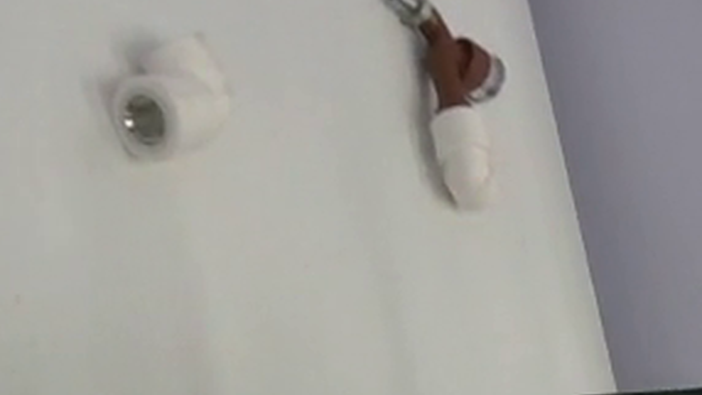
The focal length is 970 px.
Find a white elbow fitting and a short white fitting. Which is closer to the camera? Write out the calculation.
White elbow fitting: pixel (467, 168), depth ≈ 64.4 cm
Short white fitting: pixel (168, 114), depth ≈ 41.3 cm
Compare the depths: 41.3 < 64.4
Closer to the camera: short white fitting
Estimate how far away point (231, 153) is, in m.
0.490
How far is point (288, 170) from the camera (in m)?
0.526
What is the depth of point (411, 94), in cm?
66.4
